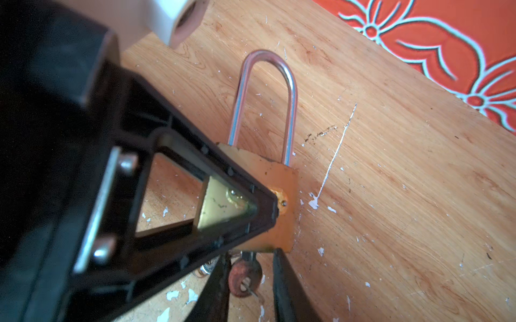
sideways move to the padlock at (276, 176):
Right: 0.6 inches.
the padlock at (276, 176) height off gripper centerline, wrist view:
Up: 1.3 inches.
fingertip advance needed to reach the padlock at (276, 176):
1.0 inches.
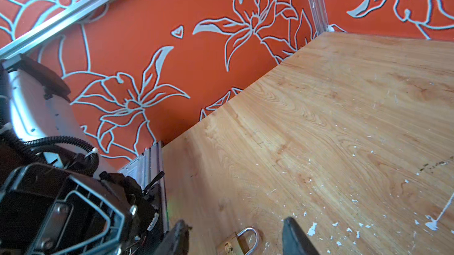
sideways move to the padlock at (229, 250):
Left: 0.3 inches.
the padlock at (229, 250) height off gripper centerline, wrist view:
Down: 9.6 inches.
fingertip advance needed to reach the padlock at (229, 250):
5.3 inches.
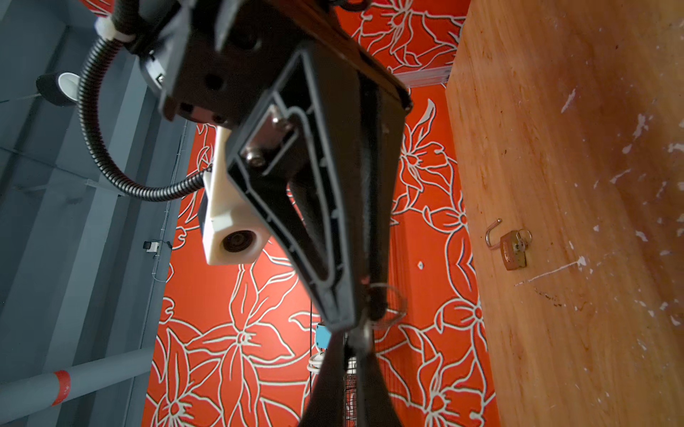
sideways move to the padlock at (514, 242):
Right: 11.1 inches.
fingertip advance needed to reach the padlock at (514, 242):
10.5 inches.
